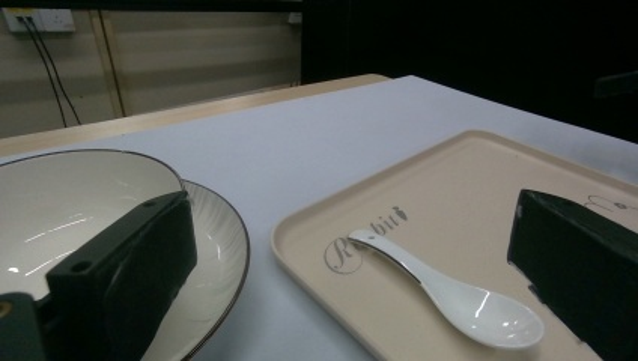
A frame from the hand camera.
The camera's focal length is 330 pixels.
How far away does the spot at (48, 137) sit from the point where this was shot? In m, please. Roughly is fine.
The camera is 0.38 m from the spot at (48, 137).
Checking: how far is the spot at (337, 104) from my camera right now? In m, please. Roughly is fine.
0.51 m from the camera.
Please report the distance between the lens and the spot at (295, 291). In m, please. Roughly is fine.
0.21 m from the camera.
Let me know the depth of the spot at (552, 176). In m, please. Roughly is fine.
It's 0.38 m away.
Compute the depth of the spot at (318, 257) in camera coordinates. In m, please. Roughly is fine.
Roughly 0.24 m.
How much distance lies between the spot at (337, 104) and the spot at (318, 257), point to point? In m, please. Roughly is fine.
That's roughly 0.33 m.
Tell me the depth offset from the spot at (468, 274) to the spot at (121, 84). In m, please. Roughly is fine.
Roughly 1.02 m.
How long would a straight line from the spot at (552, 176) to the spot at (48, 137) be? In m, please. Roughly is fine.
Somewhere around 0.60 m.
